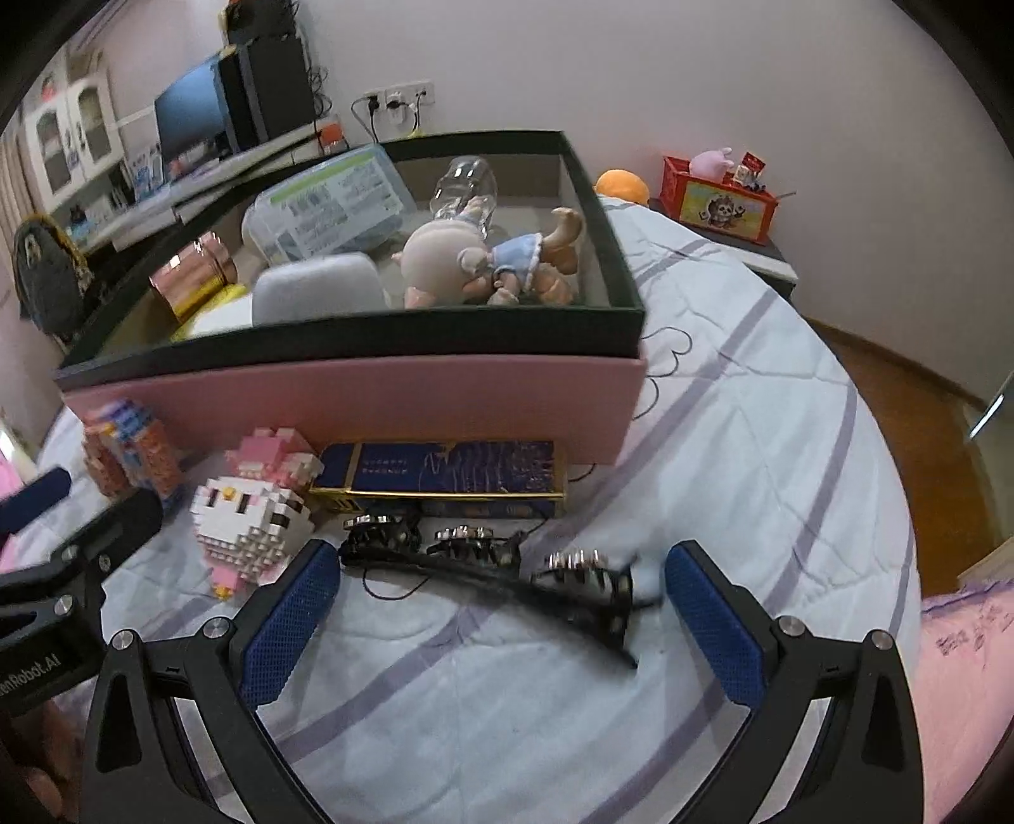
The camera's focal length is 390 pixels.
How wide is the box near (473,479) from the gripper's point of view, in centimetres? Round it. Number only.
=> 2
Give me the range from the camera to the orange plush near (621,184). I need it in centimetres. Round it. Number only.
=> 80
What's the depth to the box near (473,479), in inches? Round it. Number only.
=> 4
